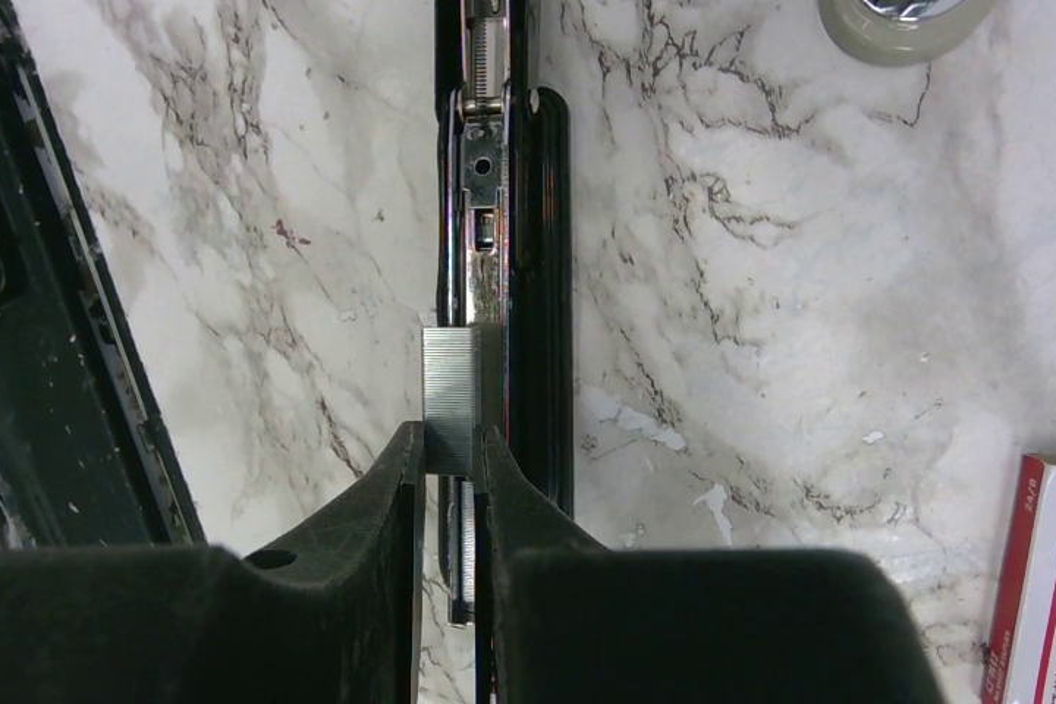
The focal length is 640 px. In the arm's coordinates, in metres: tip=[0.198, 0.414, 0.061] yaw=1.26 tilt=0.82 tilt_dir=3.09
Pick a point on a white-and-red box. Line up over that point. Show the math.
White-and-red box: pixel (1043, 638)
Where the gripper would land: (503, 404)
Gap right in the image ≈ 0.135 m
Gap up in the image ≈ -0.051 m
Image right, in the arm's axes = (cos(yaw), sin(yaw)) = (cos(1.26), sin(1.26)) = (0.306, 0.952)
Image up, in the arm's axes = (-sin(yaw), cos(yaw)) = (-0.952, 0.306)
Move = gap right × image right + gap up × image up = 0.135 × (0.306, 0.952) + (-0.051) × (-0.952, 0.306) = (0.090, 0.113) m
Target = tip + move = (0.198, 0.414) + (0.090, 0.113) = (0.288, 0.527) m
Length of the move = √(0.090² + 0.113²) = 0.144 m
Lined up to begin with (within 0.02 m)? 0.144 ≥ 0.02, so no
